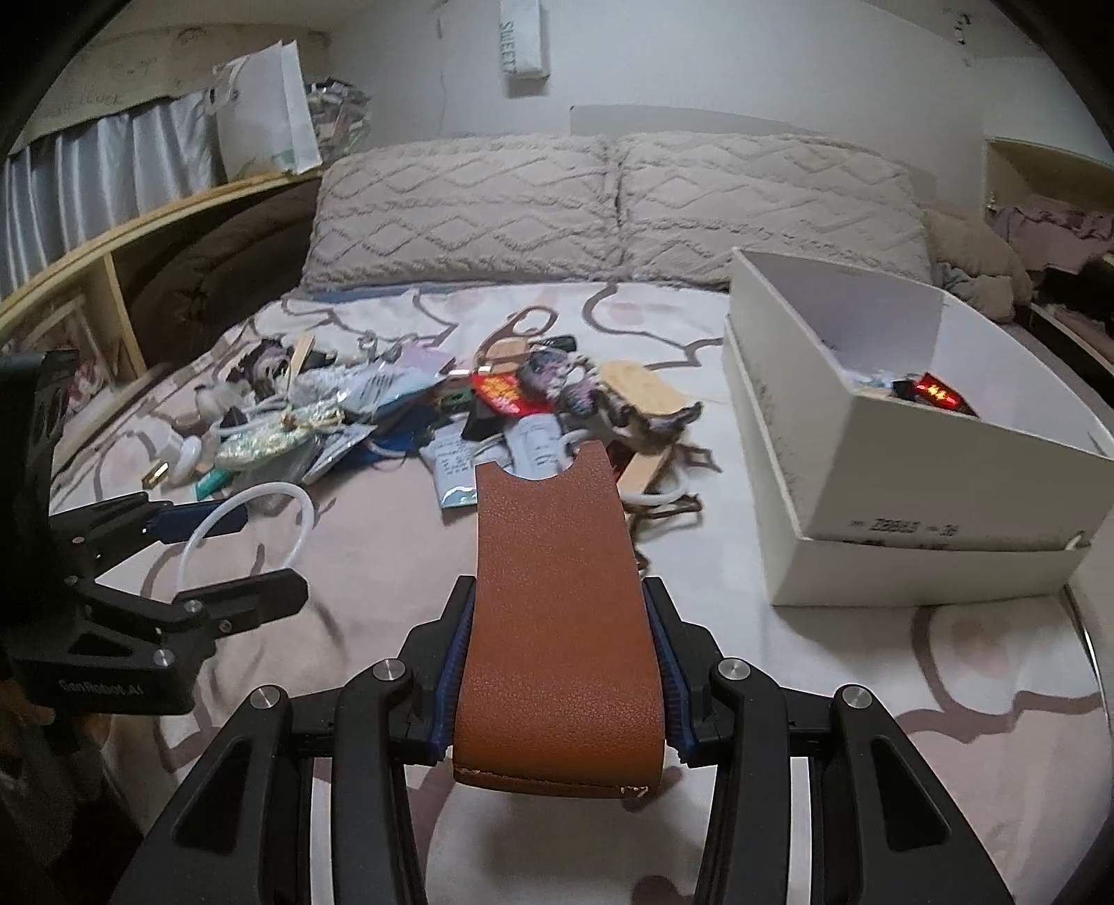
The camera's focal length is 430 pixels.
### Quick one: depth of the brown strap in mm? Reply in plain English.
That's 100 mm.

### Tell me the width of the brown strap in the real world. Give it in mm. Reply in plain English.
About 42 mm.

